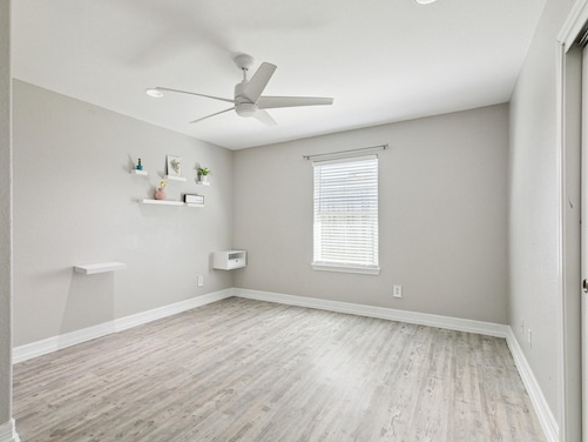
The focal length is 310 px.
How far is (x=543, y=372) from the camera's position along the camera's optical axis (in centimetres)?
205

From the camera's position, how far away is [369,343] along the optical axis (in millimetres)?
3276

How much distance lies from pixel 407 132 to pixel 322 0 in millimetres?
2525

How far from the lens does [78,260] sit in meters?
3.07

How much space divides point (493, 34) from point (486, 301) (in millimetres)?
2655

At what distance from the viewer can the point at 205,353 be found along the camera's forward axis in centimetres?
291

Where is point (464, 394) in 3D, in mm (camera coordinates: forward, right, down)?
(2349, 1193, 1231)

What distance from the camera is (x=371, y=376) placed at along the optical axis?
2.57m

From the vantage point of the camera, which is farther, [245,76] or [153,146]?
[153,146]

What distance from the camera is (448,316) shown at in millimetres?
3817

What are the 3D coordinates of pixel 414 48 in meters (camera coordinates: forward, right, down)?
(2.40, 0.87, -1.26)

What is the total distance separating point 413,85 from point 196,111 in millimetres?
2261

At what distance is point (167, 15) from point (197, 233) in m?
3.13

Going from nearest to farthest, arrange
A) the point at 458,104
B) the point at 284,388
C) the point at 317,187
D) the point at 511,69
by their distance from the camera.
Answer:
1. the point at 284,388
2. the point at 511,69
3. the point at 458,104
4. the point at 317,187

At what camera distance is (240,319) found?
13.1ft

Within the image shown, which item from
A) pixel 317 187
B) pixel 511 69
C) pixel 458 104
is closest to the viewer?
pixel 511 69

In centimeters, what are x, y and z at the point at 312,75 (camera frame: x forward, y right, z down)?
(276, 15, -126)

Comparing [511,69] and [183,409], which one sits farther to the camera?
[511,69]

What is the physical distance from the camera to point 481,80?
300cm

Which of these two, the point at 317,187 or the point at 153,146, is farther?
the point at 317,187

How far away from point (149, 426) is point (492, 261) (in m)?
3.60

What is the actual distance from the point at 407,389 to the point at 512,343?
143 centimetres

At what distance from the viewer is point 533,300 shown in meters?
2.34
